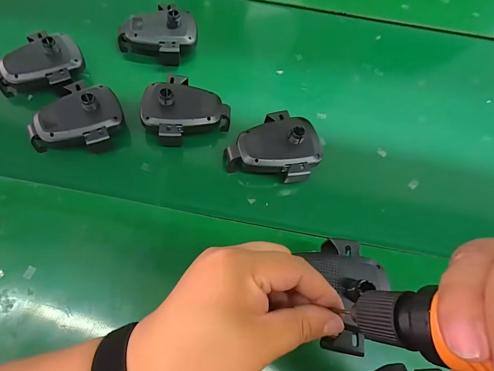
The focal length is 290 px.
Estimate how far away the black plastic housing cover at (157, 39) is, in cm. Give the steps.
Opposite edges: (118, 35), (197, 35)
Real span ≈ 11.7 cm
Span in pixels = 197 - 118 = 79 px
Distance = focal length × real span / span in pixels = 290 × 11.7 / 79 = 42.9 cm
